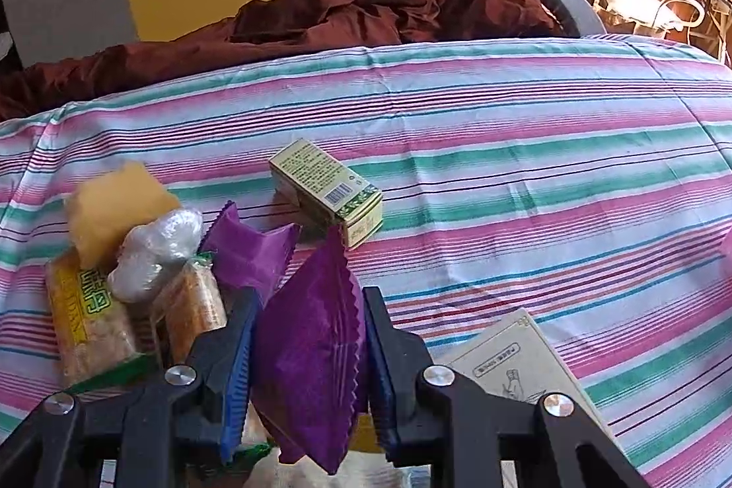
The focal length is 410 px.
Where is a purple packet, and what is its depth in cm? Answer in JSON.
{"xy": [248, 258], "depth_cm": 20.6}
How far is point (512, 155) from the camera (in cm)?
26.7
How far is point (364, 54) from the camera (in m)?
0.374
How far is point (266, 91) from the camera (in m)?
0.350
